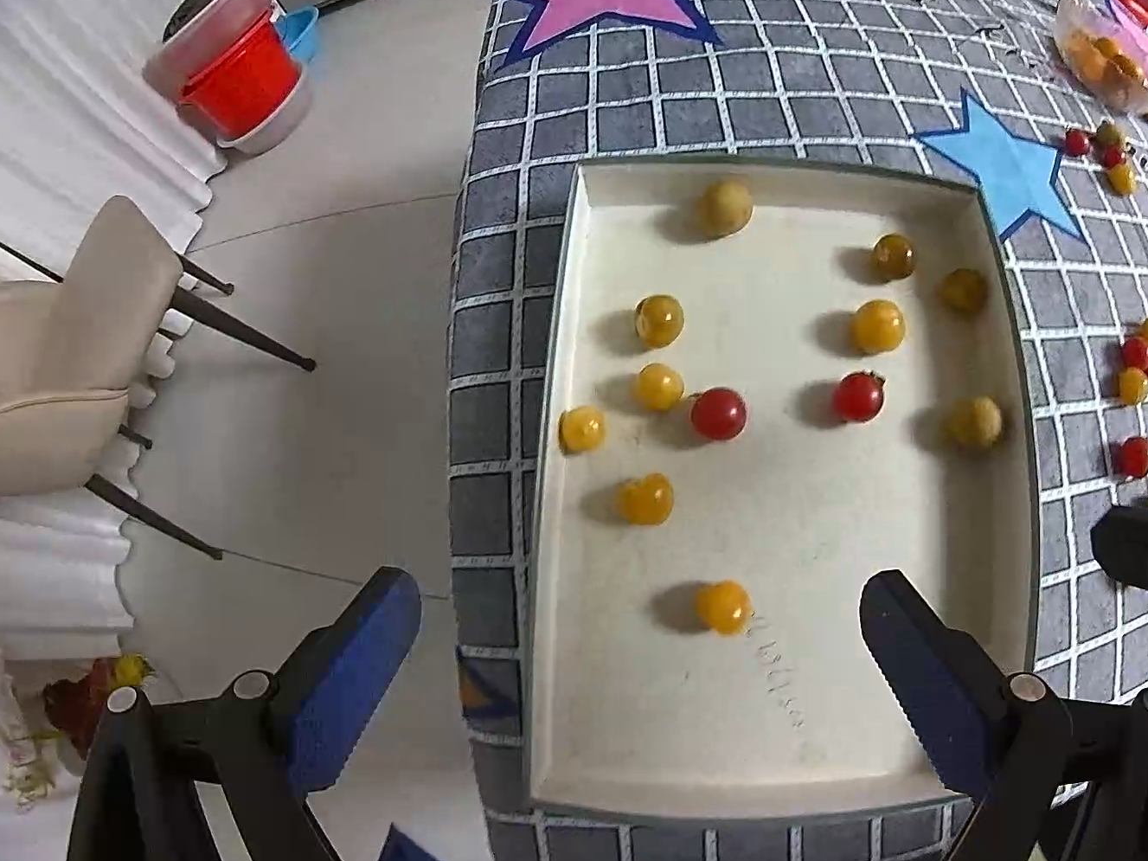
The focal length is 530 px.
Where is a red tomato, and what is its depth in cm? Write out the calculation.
Location: (717, 415)
Edge pixels: (689, 414), (747, 414)
Apparent span = 747 - 689 = 58 px
True span ≈ 2.3 cm
Distance = focal length · true span / apparent span = 530 · 2.3 / 58 = 21.0 cm
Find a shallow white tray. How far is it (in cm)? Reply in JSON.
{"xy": [650, 716], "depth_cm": 20.3}
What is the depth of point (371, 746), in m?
0.729
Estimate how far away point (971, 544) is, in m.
0.207
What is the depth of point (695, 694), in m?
0.203
